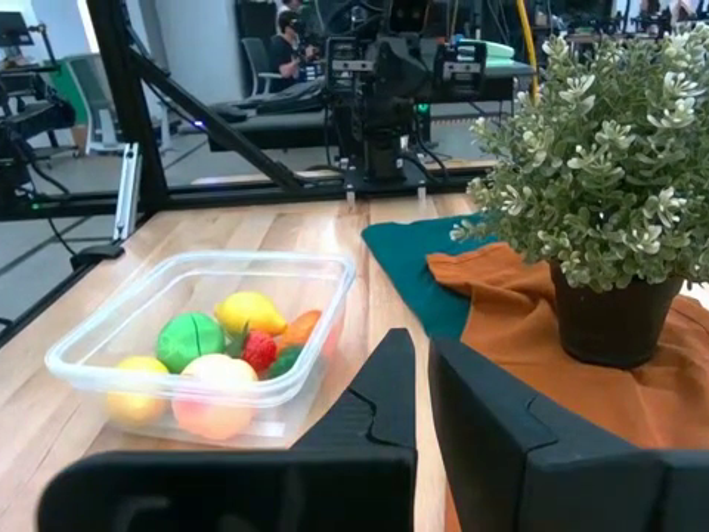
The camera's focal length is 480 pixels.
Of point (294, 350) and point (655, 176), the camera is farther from point (294, 350).
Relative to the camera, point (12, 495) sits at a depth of 0.285 meters.
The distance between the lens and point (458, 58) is 0.549 meters.
